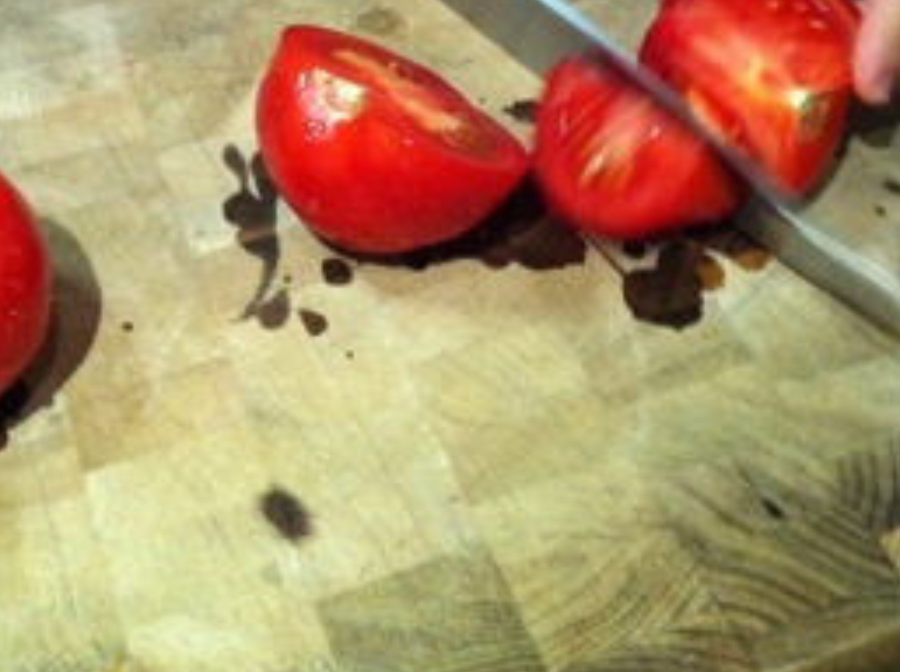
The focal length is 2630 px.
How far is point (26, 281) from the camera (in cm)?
61.7
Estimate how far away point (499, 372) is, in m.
0.64
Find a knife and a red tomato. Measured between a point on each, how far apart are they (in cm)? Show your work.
Knife: pixel (576, 33), depth ≈ 65.4 cm
Red tomato: pixel (376, 145), depth ≈ 64.5 cm
Offset in the image plane ≈ 5.7 cm
Depth offset = 65.4 - 64.5 = 0.9 cm
Distance = √(offset in the image plane² + depth offset²) = √(5.7² + 0.9²) = 5.8 cm
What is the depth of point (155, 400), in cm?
63.0
